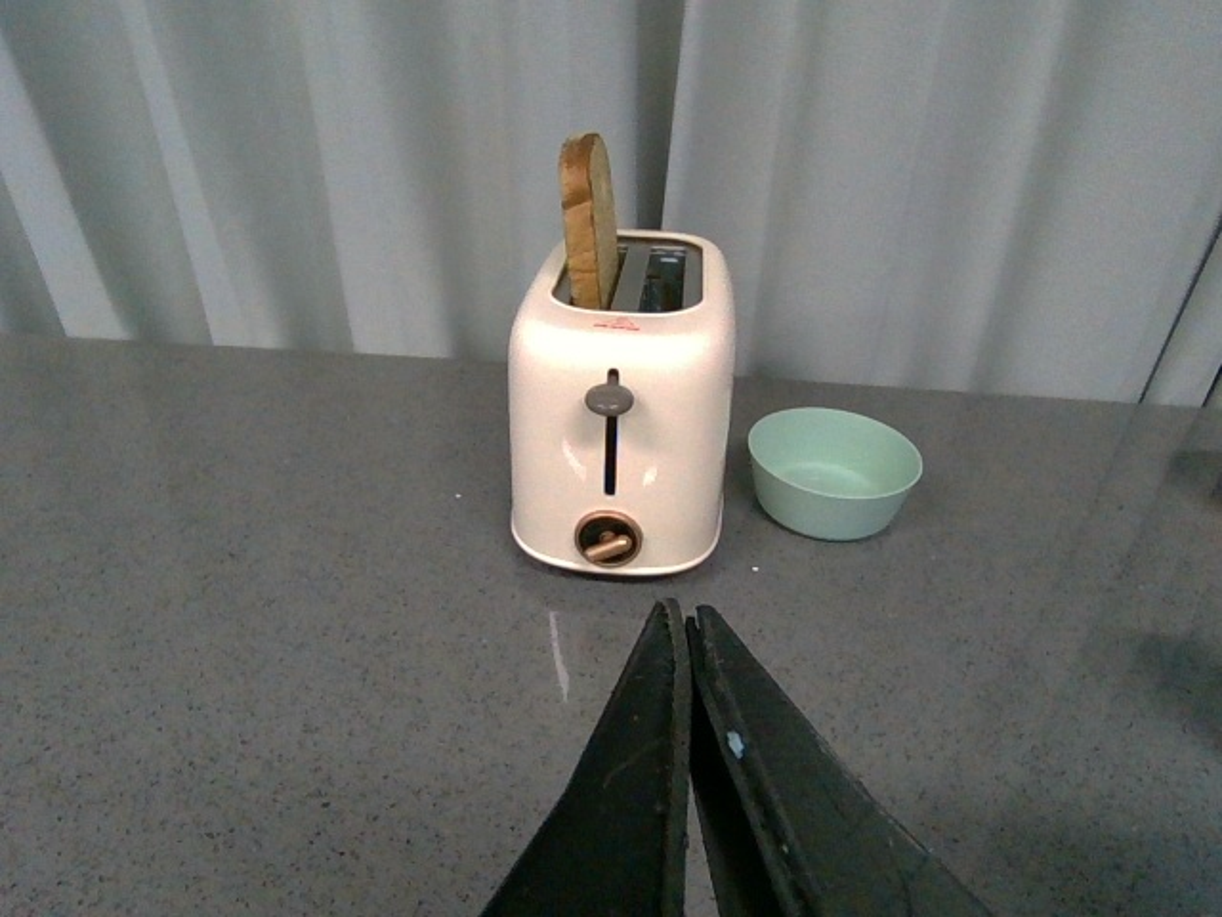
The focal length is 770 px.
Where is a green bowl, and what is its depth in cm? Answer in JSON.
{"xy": [835, 474], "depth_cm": 58.6}
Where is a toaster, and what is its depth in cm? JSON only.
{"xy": [619, 432], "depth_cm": 40.4}
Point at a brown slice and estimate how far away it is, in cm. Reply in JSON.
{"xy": [590, 220], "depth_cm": 43.3}
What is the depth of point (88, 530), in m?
0.514
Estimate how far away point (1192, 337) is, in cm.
67.6
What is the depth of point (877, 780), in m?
0.358
